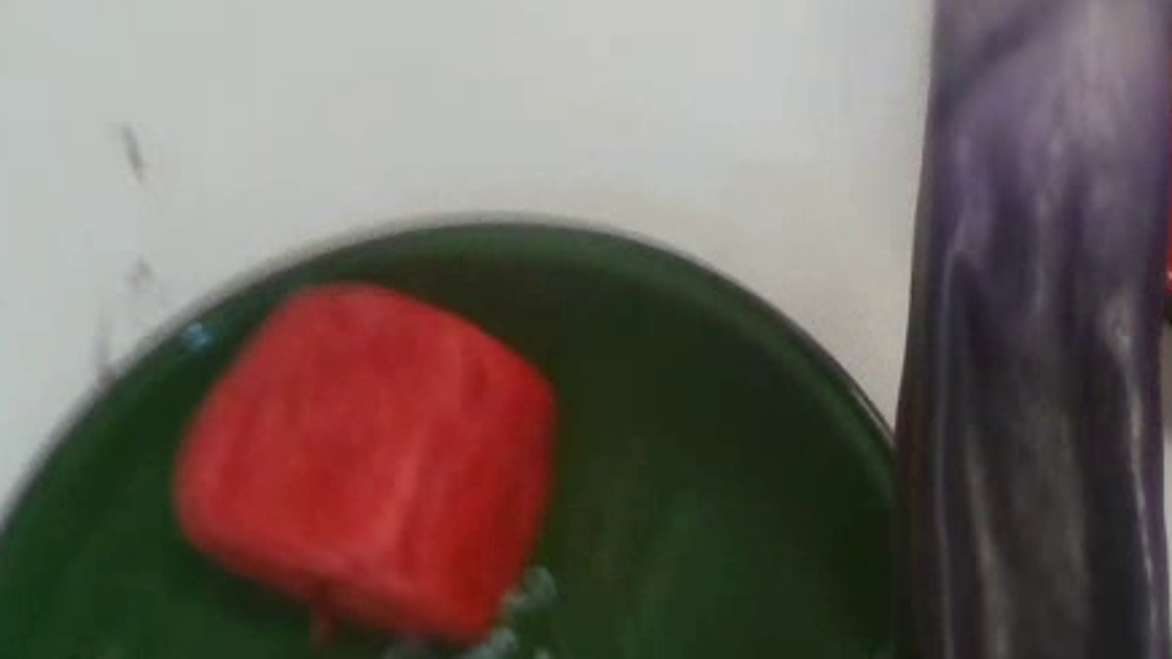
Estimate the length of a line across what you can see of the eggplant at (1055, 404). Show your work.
Actual size ≈ 2.6 cm
Endpoints: (898, 406), (1159, 404)
Size in the image = √((1159 − 898)² + (406 − 404)²) = 261 px
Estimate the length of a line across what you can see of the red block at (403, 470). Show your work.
Actual size ≈ 7.3 cm
Endpoints: (218, 383), (536, 532)
Size in the image = √((536 − 218)² + (532 − 383)²) = 351 px
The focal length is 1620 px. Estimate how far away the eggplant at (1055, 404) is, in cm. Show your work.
Depth = focal length × actual size ÷ size in the image = 1620 × 2.6 ÷ 261 = 16.1 cm
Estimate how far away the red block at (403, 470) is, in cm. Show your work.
Depth = focal length × actual size ÷ size in the image = 1620 × 7.3 ÷ 351 = 33.7 cm
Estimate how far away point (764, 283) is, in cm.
37.6
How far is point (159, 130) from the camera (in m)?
0.415
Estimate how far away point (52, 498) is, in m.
0.365
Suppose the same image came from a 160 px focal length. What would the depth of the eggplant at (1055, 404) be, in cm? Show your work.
Depth = focal length × actual size ÷ size in the image = 160 × 2.6 ÷ 261 = 1.6 cm
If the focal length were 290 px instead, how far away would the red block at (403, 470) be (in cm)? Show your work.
Depth = focal length × actual size ÷ size in the image = 290 × 7.3 ÷ 351 = 6.0 cm
